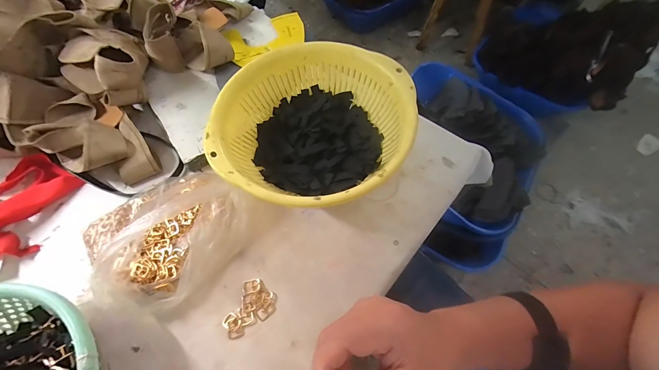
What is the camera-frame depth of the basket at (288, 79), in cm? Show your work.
Opposite edges: (206, 124), (418, 124)
True size parallel to the image plane ≈ 32.2 cm
Apparent size = 418 - 206 = 212 px
Focal length ≈ 300 px
Distance = focal length · true size / apparent size = 300 · 32.2 / 212 = 45.6 cm
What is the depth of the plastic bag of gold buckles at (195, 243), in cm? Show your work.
Opposite edges: (93, 296), (238, 187)
True size parallel to the image plane ≈ 24.9 cm
Apparent size = √((238 - 93)² + (296 - 187)²) = 181 px
Distance = focal length · true size / apparent size = 300 · 24.9 / 181 = 41.3 cm
